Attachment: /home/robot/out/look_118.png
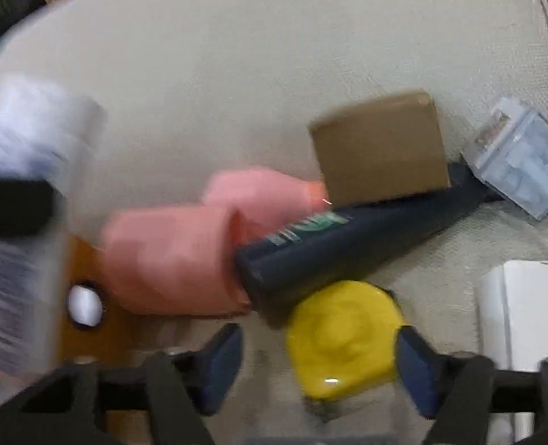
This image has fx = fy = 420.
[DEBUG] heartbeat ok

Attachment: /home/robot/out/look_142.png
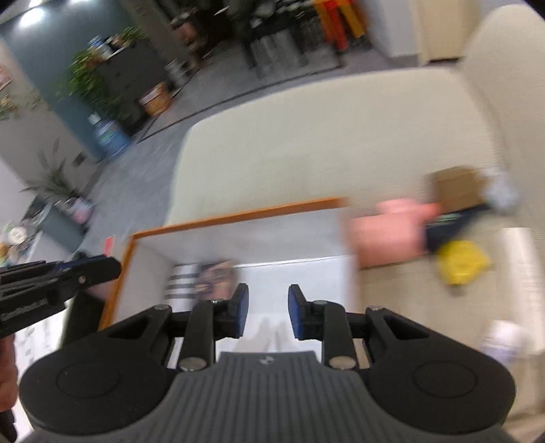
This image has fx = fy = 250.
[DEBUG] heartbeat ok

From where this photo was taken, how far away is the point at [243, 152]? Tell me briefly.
About 391 millimetres.
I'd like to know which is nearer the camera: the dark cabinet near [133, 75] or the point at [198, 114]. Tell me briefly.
Should be the point at [198, 114].
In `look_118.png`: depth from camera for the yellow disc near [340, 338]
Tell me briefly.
169 millimetres from the camera.
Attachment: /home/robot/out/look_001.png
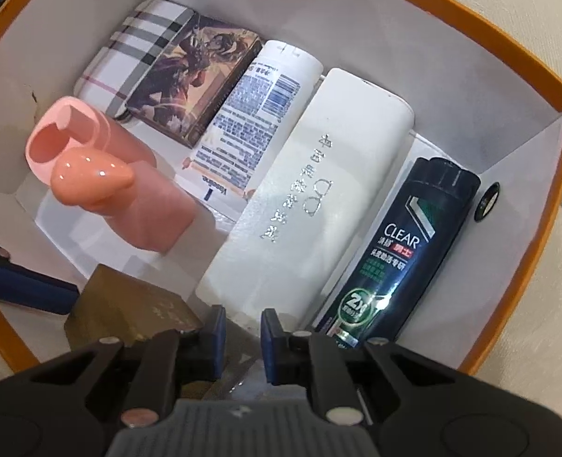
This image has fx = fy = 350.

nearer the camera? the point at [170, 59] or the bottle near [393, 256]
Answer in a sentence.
It looks like the bottle near [393, 256] is nearer.
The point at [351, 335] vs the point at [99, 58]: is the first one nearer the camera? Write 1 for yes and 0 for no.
1
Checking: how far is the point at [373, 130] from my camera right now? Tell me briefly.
Close to 184 millimetres.
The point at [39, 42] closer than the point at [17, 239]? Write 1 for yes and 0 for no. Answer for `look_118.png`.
0
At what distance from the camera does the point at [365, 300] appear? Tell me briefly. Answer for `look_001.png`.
Around 171 millimetres.
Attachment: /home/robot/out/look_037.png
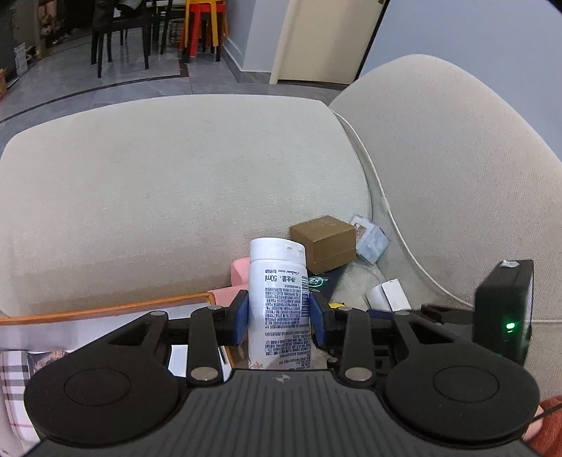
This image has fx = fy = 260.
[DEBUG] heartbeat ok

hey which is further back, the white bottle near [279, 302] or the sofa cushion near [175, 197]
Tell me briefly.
Probably the sofa cushion.
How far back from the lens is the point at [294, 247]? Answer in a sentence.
I'd estimate 148 millimetres.
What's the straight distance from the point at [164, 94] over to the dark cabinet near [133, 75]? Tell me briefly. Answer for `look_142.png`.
Somewhere around 500 millimetres.
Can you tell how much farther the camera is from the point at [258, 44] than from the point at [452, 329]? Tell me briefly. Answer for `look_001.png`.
Approximately 86 millimetres.
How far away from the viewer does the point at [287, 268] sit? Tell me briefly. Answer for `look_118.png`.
Somewhere near 177 millimetres.
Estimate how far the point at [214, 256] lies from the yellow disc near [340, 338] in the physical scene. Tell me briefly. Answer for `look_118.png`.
Somewhere around 66 millimetres.
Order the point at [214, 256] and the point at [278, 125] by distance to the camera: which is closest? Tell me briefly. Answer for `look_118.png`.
The point at [214, 256], it seems.
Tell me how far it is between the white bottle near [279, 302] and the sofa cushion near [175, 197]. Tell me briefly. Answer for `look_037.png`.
Best guess: 199 millimetres.
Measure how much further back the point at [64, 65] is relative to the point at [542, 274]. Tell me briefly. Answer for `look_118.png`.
Looks like 132 millimetres.
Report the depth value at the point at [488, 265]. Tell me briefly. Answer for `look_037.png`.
Looks like 231 millimetres.
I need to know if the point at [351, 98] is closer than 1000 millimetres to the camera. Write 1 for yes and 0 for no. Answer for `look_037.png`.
1
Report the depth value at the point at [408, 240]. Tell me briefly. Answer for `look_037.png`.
Somewhere near 327 millimetres.
